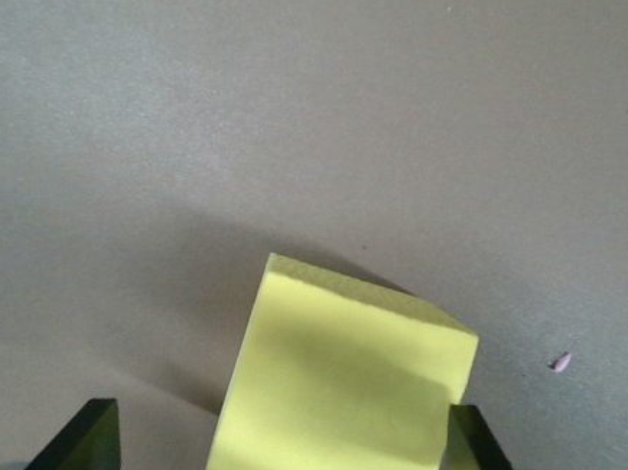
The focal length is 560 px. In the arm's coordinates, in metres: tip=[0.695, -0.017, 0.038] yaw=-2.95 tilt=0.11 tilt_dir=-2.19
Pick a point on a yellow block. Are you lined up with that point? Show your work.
Yellow block: at (341, 424)
Going straight down, the gripper lands at: (284, 432)
Offset right in the picture ≈ 0.015 m
Offset up in the picture ≈ 0.008 m
Picture right, in the arm's axes = (cos(yaw), sin(yaw)) = (cos(-2.95), sin(-2.95)) = (-0.982, -0.190)
Picture up, in the arm's axes = (-sin(yaw), cos(yaw)) = (0.190, -0.982)
Move = offset right × picture right + offset up × picture up = 0.015 × (-0.982, -0.190) + 0.008 × (0.190, -0.982) = (-0.013, -0.011) m
New position = tip + move = (0.695, -0.017) + (-0.013, -0.011) = (0.682, -0.028) m
Length of the move = √((-0.013)² + (-0.011)²) = 0.017 m
Lined up (within 0.02 m)? 0.017 < 0.02, so yes
